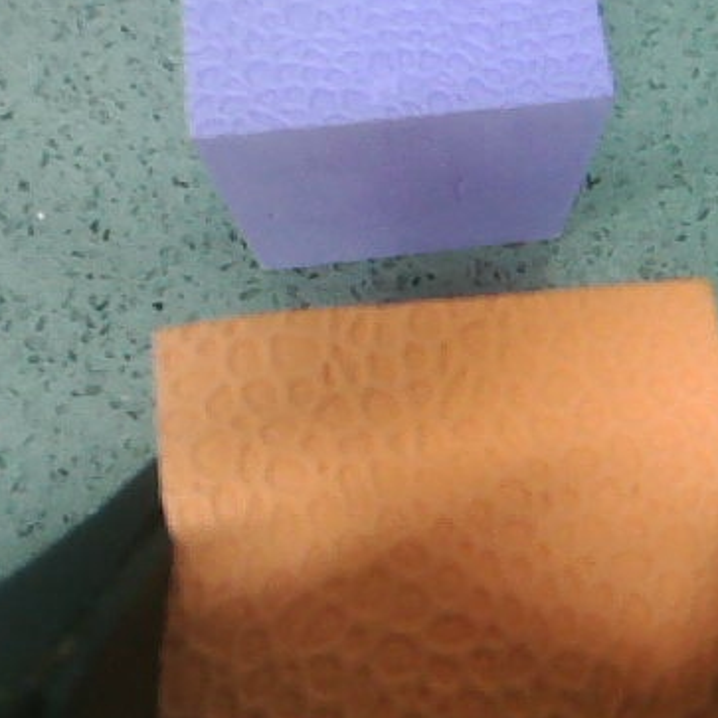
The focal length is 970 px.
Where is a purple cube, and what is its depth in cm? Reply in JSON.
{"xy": [396, 48], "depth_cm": 13.8}
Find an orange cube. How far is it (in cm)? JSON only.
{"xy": [449, 542], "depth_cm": 9.4}
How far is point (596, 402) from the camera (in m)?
0.099
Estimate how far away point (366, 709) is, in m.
0.090
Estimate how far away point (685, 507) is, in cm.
9.7
